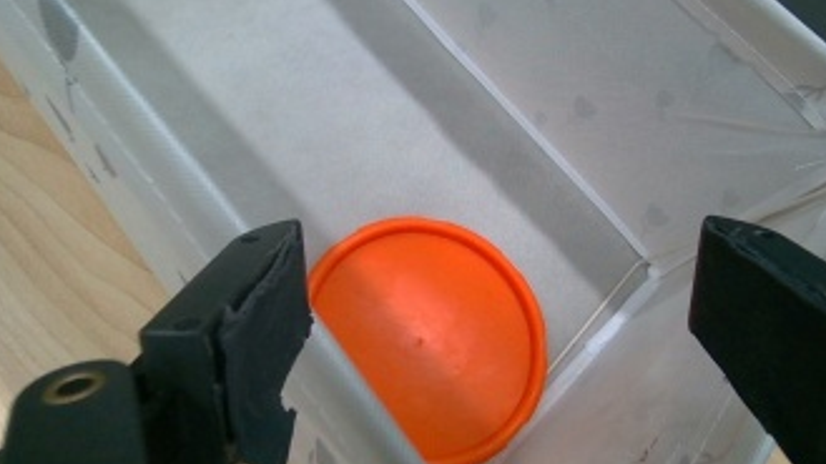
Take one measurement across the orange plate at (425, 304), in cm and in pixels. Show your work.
Physical size ≈ 14.6 cm
Opposite edges: (370, 226), (516, 428)
Apparent size = sqrt((516 - 370)^2 + (428 - 226)^2) = 249 px
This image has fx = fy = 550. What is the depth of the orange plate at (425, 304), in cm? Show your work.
Depth = focal length * physical size / apparent size = 550 * 14.6 / 249 = 32.2 cm
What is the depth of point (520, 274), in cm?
35.1
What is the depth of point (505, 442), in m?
0.303
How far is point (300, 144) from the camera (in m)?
0.365
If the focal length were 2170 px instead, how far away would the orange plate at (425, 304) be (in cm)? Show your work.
Depth = focal length * physical size / apparent size = 2170 * 14.6 / 249 = 127.2 cm
